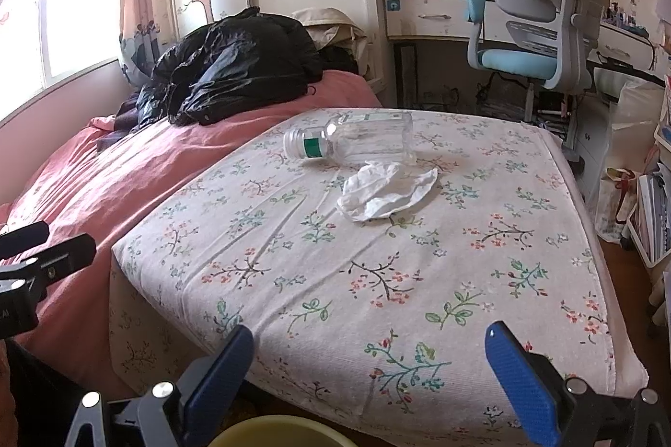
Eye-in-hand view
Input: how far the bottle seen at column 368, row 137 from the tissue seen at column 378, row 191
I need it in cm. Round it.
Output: I'd say 8 centimetres.
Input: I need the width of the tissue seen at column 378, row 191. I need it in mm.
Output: About 86 millimetres.
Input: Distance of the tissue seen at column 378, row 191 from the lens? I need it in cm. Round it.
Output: Approximately 28 centimetres.
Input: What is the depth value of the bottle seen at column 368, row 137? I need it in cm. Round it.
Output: 31 centimetres, roughly.
